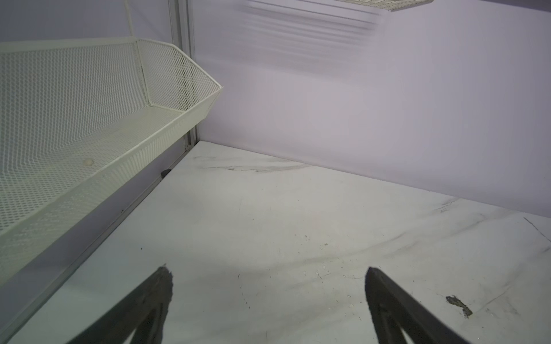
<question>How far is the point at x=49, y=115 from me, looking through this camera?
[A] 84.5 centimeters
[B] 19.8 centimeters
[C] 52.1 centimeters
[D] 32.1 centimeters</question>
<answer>B</answer>
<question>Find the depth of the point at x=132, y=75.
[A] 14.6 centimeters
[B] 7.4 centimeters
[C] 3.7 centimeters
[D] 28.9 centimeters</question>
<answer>D</answer>
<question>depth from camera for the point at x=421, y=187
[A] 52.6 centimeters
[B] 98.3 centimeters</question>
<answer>A</answer>
